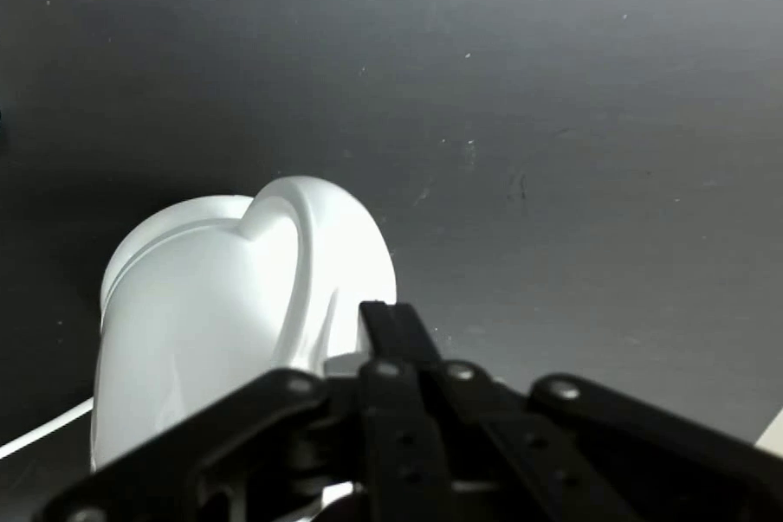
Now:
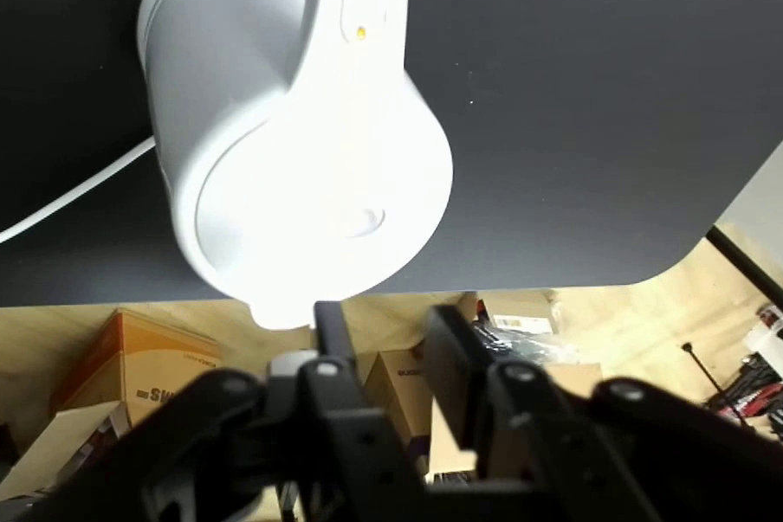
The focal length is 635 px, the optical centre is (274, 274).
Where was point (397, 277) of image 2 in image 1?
out of view
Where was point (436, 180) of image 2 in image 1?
out of view
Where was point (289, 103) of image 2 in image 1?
hidden
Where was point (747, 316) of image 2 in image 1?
out of view
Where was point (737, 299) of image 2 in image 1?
hidden
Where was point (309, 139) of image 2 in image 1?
hidden
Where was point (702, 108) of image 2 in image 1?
[694, 373]
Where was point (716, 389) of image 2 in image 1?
out of view
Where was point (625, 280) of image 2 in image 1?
out of view
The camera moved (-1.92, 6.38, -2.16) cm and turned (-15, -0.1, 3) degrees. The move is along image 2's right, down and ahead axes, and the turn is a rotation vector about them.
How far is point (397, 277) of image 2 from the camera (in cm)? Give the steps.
Match in image 1: out of view, so can't triangulate
Depth ≈ 58.8 cm
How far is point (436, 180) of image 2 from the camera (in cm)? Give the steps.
Match in image 1: out of view, so can't triangulate
Depth ≈ 26.2 cm
